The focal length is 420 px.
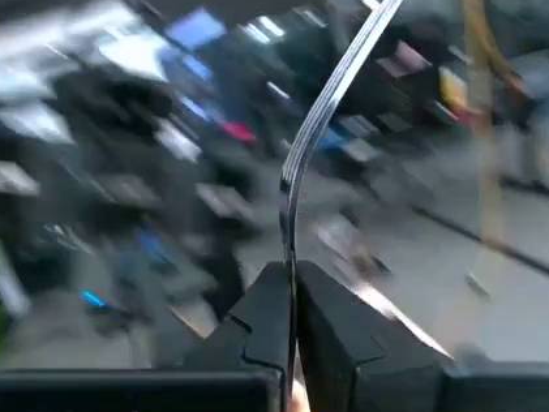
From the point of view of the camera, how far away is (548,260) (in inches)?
90.08

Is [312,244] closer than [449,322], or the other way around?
[449,322]

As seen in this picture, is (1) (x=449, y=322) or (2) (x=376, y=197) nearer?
(1) (x=449, y=322)

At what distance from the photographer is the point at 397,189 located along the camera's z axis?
367.1cm

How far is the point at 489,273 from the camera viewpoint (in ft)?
7.614

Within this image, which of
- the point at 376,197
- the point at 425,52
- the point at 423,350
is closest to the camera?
the point at 423,350

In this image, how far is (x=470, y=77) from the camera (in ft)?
8.340

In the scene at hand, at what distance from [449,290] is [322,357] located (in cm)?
239.7

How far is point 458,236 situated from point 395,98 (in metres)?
1.017

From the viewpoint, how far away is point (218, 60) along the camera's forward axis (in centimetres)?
100.6

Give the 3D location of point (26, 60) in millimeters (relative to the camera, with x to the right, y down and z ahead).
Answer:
(-1754, -1030, 2873)

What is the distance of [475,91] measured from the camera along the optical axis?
2.589 meters

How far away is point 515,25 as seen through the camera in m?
3.238

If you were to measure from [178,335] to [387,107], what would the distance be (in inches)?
82.78

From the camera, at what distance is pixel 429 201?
3409 millimetres

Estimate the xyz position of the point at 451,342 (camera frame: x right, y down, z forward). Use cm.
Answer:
(77.7, 60.0, 189.4)

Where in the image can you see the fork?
[309, 129]

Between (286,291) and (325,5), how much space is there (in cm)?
367.2
